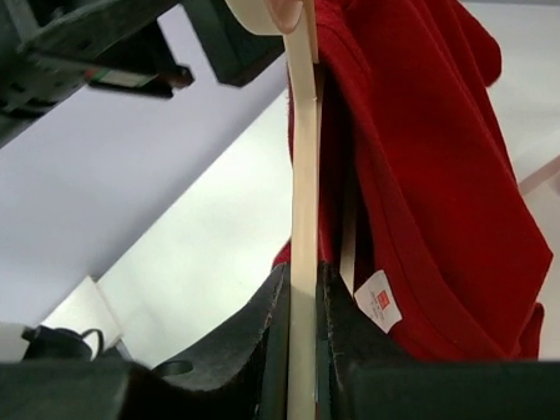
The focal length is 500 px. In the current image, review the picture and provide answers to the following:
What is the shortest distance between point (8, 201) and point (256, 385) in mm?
763

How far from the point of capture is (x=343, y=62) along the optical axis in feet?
0.49

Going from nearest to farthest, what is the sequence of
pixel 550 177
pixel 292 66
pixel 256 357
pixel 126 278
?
pixel 256 357, pixel 292 66, pixel 550 177, pixel 126 278

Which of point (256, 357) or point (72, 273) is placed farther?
point (72, 273)

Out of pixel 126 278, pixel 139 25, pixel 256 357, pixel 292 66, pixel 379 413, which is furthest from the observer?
pixel 126 278

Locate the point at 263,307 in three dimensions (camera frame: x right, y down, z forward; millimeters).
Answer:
(-3, 21, 105)

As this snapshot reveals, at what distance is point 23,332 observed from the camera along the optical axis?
49.7 centimetres

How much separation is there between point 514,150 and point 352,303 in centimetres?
46.5

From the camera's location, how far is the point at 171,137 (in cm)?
80.8

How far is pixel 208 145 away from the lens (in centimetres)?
84.5

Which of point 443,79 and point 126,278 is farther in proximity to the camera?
point 126,278

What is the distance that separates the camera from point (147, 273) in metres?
0.73

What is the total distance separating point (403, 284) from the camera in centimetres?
17.0

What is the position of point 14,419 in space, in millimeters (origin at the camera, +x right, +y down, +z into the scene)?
(-17, 13, 33)

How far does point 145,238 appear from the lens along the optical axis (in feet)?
2.60

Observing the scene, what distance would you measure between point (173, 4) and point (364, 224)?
3.83 inches

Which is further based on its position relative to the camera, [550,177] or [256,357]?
[550,177]

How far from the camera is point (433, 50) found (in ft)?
0.57

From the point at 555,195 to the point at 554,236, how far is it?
0.152ft

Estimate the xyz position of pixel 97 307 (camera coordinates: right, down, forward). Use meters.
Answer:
(-0.265, 0.142, 0.744)

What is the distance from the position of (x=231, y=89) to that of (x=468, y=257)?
68.8 cm

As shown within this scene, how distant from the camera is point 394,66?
6.87 inches

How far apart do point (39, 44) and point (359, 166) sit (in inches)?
4.21
